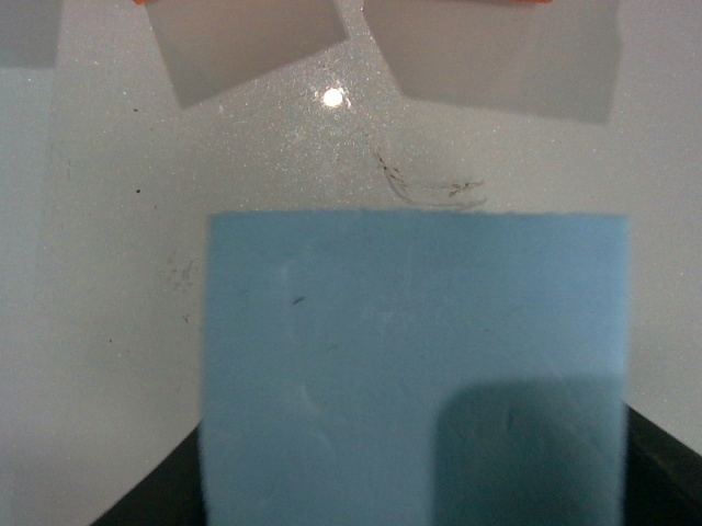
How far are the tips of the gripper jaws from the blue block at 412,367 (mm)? Roughly 37 millimetres.
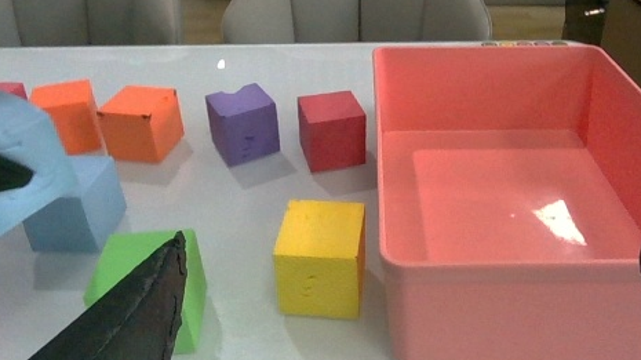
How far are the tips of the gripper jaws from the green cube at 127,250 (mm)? Roughly 330 millimetres.
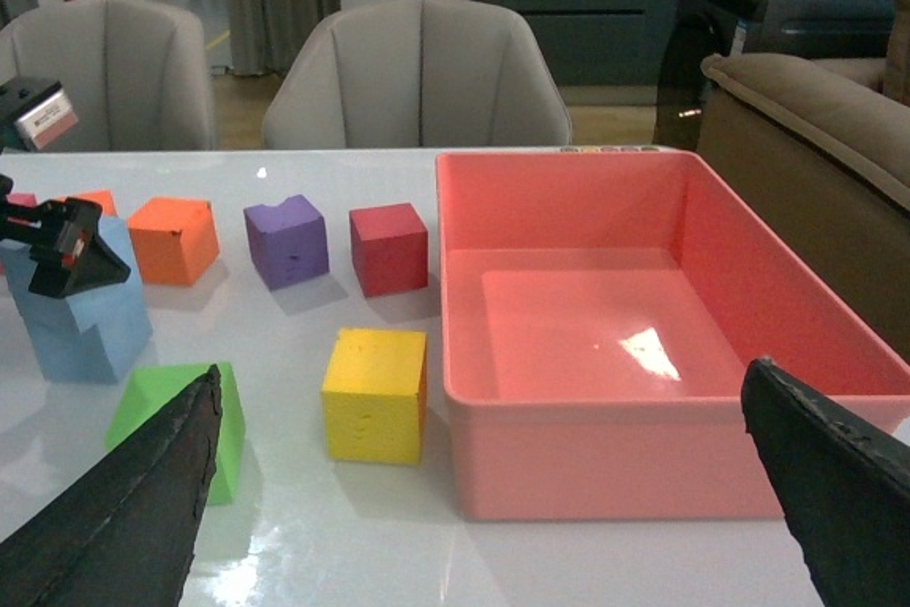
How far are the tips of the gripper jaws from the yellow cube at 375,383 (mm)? Roughly 294 millimetres.
